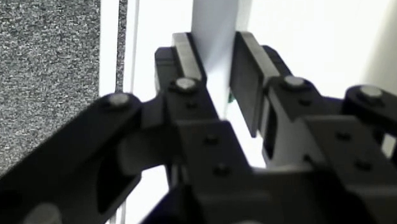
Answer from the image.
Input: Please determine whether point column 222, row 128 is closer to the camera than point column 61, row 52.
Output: yep
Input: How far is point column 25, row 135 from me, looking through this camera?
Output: approximately 38.7 inches
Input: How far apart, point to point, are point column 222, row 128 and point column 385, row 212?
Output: approximately 1.5 inches
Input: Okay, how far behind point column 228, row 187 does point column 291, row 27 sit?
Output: approximately 4.7 inches
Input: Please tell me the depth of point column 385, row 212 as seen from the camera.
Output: approximately 3.3 inches
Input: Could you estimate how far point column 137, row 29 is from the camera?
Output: approximately 7.7 inches
